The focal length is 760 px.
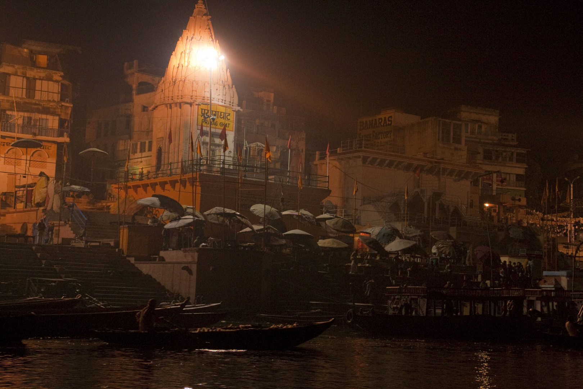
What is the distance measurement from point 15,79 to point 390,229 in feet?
108

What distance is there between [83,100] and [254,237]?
1507 inches

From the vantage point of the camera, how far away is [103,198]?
211ft

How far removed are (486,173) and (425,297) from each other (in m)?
45.8

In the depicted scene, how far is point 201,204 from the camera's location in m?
46.8

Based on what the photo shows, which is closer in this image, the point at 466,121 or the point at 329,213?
the point at 329,213

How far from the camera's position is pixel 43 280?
30812 mm

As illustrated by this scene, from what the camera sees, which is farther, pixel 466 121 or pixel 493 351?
pixel 466 121

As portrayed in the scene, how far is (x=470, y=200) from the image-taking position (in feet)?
226

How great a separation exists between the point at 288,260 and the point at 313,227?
11376mm

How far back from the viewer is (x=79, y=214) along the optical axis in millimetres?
43344

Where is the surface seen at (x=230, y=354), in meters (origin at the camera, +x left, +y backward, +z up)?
(1.75, -21.95, -4.62)

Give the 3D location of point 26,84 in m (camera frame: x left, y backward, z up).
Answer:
(21.10, -60.38, 8.77)

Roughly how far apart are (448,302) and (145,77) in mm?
50980

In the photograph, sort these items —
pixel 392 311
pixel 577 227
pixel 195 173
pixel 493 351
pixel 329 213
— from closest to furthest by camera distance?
1. pixel 493 351
2. pixel 392 311
3. pixel 195 173
4. pixel 329 213
5. pixel 577 227

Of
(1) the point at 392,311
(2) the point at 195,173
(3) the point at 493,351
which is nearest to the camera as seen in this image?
(3) the point at 493,351

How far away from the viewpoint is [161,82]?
5484cm

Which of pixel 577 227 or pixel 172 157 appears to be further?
pixel 577 227

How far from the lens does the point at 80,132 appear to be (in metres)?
73.9

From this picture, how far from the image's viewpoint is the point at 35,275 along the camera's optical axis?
31.4 m

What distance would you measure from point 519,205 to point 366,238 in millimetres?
36330

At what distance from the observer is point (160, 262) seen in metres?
34.7

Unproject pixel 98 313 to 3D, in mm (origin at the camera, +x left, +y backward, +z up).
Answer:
(6214, -24484, -3835)
